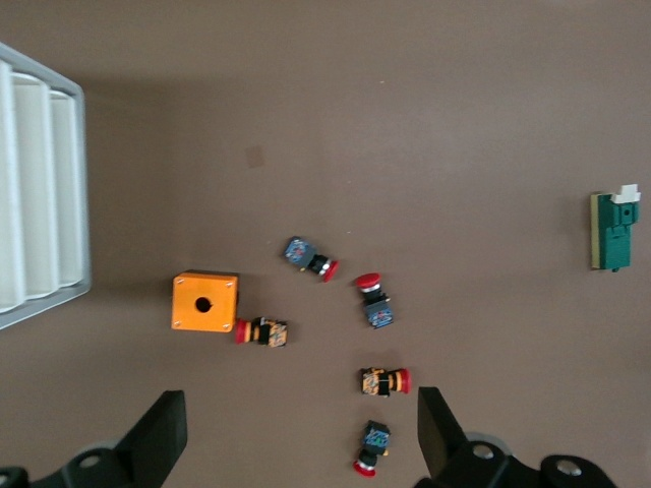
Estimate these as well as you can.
Along the camera's viewing axis, the orange box at (204, 299) is 53.1 cm out.
The orange box at (204, 299) has a width of 8.2 cm.
